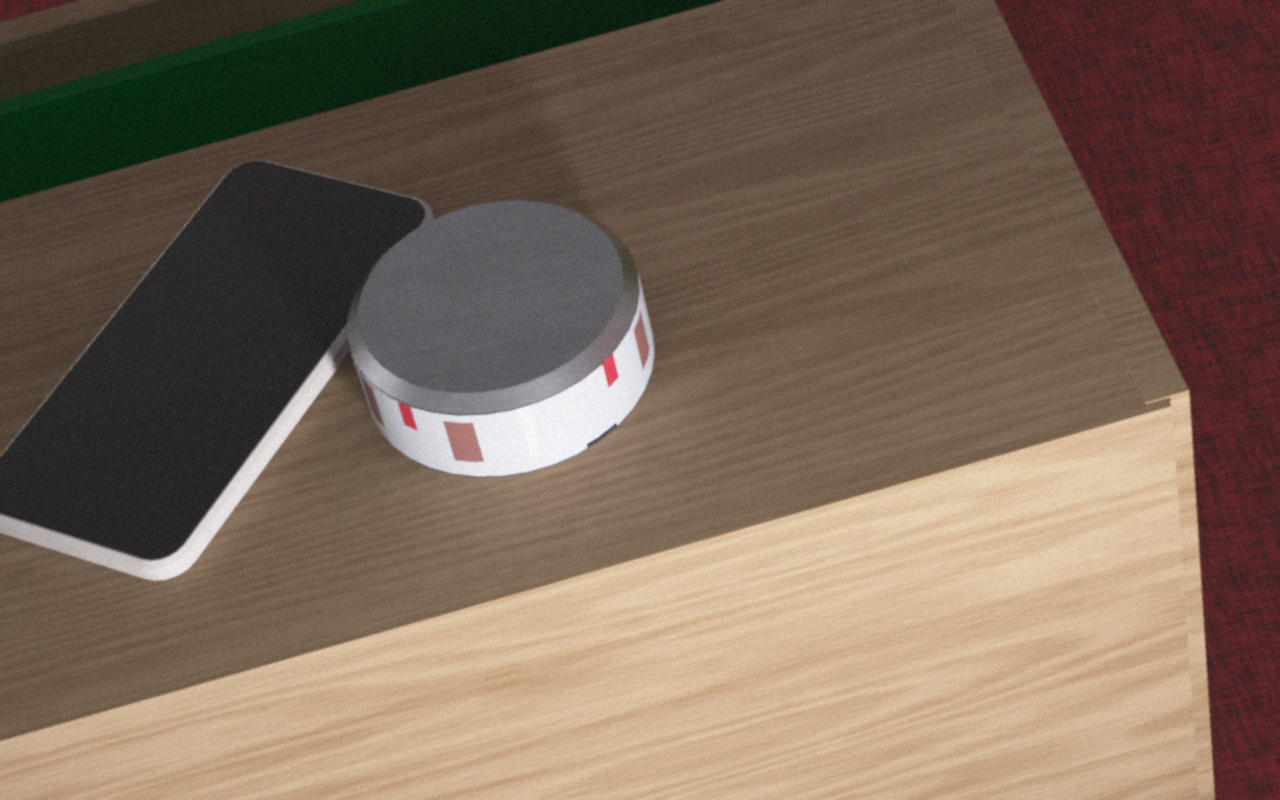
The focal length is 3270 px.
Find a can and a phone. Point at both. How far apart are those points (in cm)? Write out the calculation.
Can: pixel (502, 338), depth ≈ 91.9 cm
Phone: pixel (200, 371), depth ≈ 96.9 cm
Offset across the image ≈ 9.2 cm
Depth offset = 96.9 - 91.9 = 5.0 cm
Distance = √(offset across the image² + depth offset²) = √(9.2² + 5.0²) = 10.5 cm
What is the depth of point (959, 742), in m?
0.991
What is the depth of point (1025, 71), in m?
1.011
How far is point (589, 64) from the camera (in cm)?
104.9
